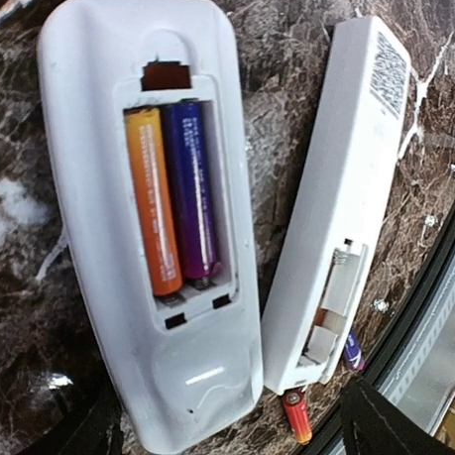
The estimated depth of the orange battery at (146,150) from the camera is 7 cm.
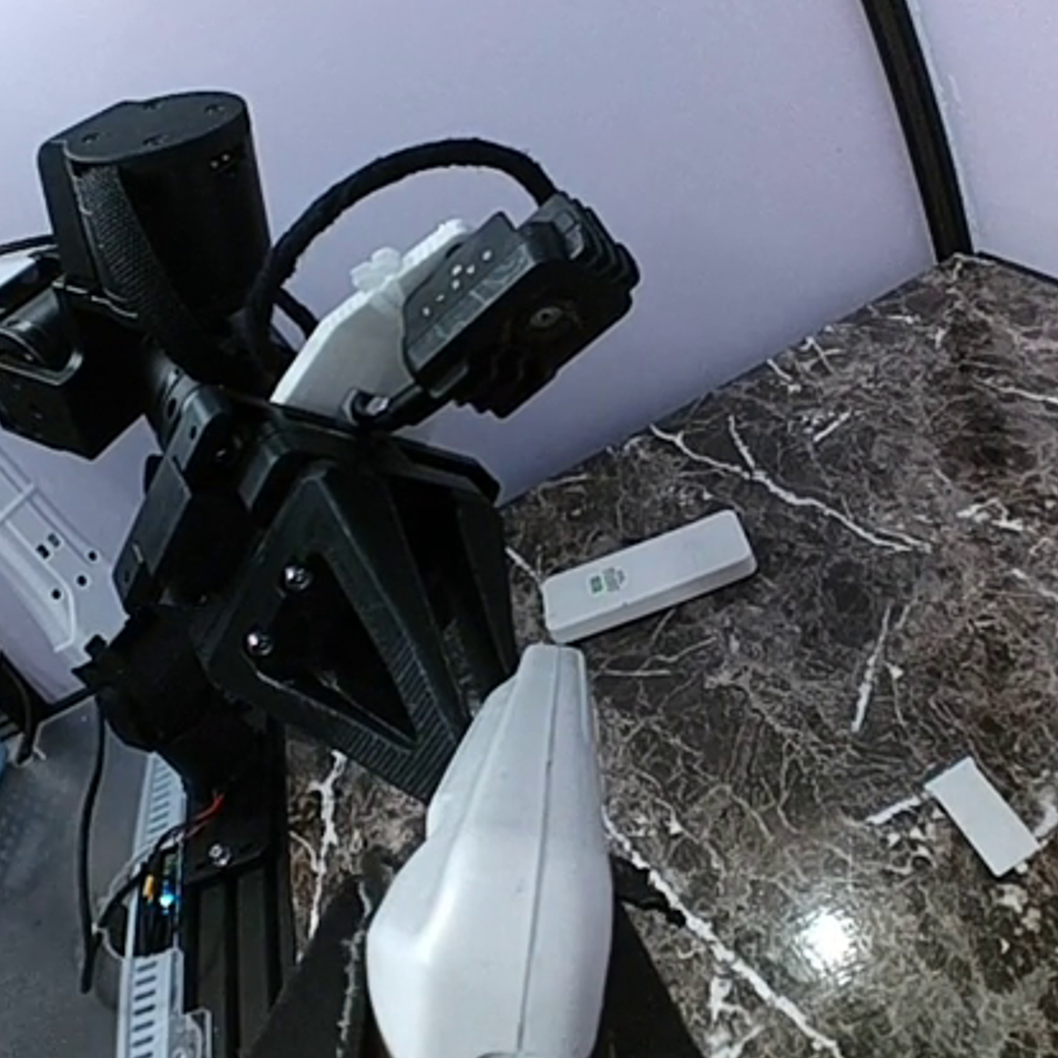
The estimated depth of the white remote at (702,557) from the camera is 53 cm.
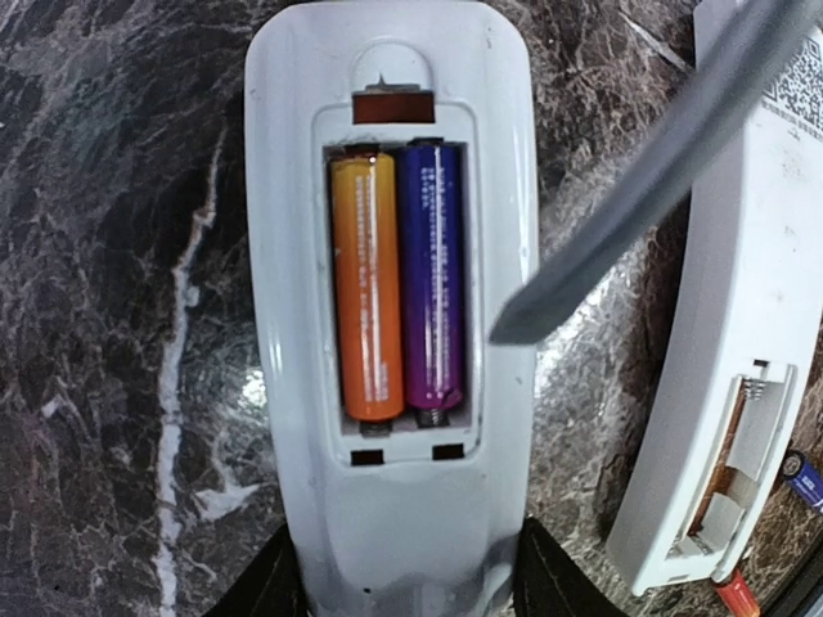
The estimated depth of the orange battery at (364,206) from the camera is 7 cm.
